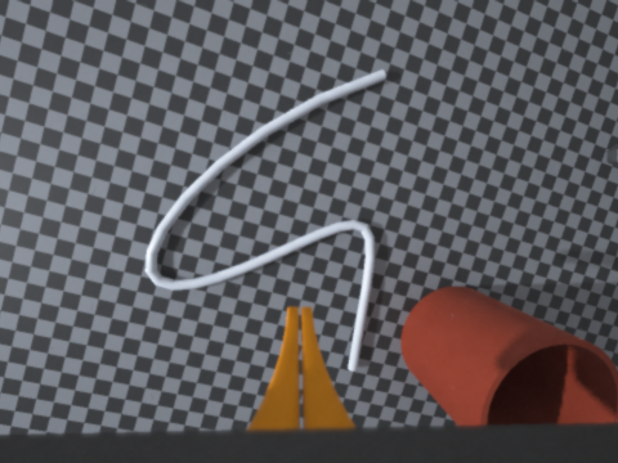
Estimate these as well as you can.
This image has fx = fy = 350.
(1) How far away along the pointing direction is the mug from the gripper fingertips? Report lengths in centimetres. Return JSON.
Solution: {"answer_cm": 2.5}
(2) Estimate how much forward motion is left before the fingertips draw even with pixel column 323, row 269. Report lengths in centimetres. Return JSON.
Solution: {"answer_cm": 8.4}
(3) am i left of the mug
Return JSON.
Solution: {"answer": true}
